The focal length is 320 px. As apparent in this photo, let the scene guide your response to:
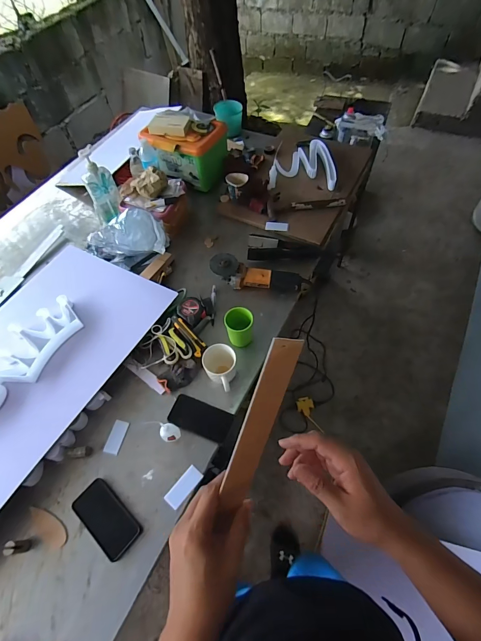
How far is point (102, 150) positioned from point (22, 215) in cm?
42.2

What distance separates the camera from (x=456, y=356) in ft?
5.502

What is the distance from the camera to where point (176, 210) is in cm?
110.3

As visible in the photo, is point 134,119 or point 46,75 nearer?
point 134,119

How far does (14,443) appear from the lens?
80.4 cm

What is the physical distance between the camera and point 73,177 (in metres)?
1.388

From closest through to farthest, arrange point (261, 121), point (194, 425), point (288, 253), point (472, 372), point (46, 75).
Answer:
point (194, 425) < point (288, 253) < point (472, 372) < point (46, 75) < point (261, 121)

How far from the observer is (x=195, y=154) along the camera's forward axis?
1134 mm

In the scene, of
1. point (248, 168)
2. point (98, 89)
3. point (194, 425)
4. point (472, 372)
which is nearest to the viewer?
point (194, 425)

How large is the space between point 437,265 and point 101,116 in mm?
2422

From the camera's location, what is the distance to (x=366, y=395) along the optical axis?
154.0cm

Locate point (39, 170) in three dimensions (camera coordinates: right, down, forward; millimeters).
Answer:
(-1245, -928, 1987)

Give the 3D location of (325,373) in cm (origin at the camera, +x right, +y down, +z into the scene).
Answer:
(43.1, 27.1, 162.8)

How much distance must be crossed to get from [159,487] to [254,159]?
1226 mm

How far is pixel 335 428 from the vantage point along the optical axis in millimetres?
1492

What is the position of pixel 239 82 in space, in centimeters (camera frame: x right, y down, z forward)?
(-0.5, -151.8, 204.5)

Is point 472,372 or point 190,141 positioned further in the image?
point 472,372

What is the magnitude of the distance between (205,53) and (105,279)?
1718 millimetres

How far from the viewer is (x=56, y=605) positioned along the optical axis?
63.7 cm

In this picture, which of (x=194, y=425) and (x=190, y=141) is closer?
(x=194, y=425)

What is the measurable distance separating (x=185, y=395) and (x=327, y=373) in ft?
3.236

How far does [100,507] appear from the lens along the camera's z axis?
723 millimetres

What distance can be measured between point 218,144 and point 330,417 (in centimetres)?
125.9
